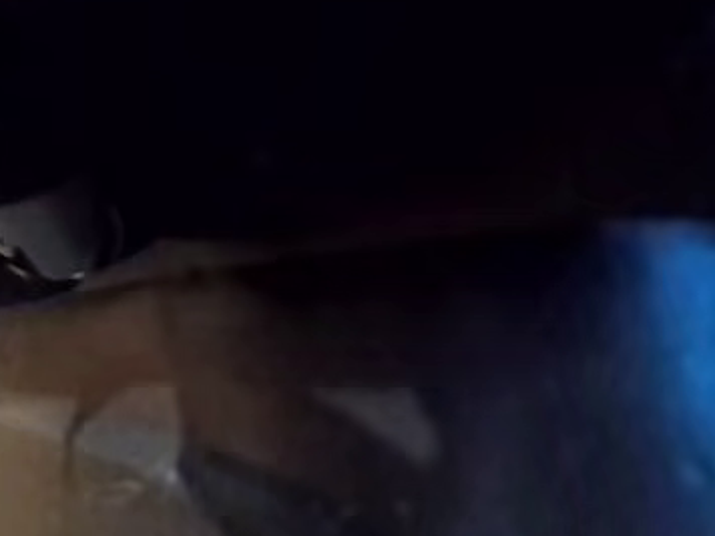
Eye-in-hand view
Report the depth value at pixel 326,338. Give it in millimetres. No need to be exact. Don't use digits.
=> Sixty-seven millimetres
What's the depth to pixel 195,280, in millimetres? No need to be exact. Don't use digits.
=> Seventy-six millimetres
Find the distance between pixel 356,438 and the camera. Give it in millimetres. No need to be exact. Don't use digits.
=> Sixty-two millimetres
